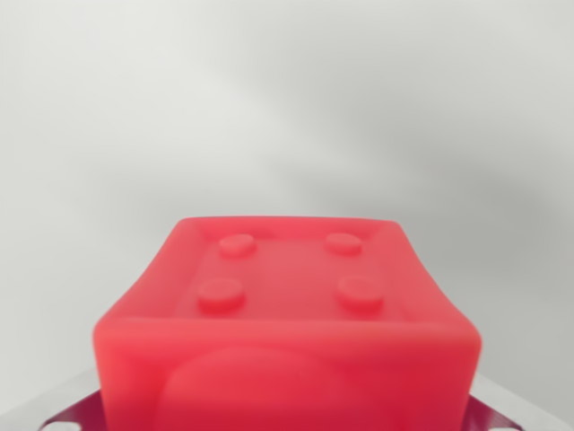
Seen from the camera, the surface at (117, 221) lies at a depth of 21.9cm.
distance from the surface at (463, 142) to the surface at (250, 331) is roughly 17.1cm
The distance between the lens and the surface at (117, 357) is 6.7cm.
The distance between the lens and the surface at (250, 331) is 6.5cm.
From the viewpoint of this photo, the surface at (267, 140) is 20.7cm away.
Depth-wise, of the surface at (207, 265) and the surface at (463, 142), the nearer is the surface at (207, 265).
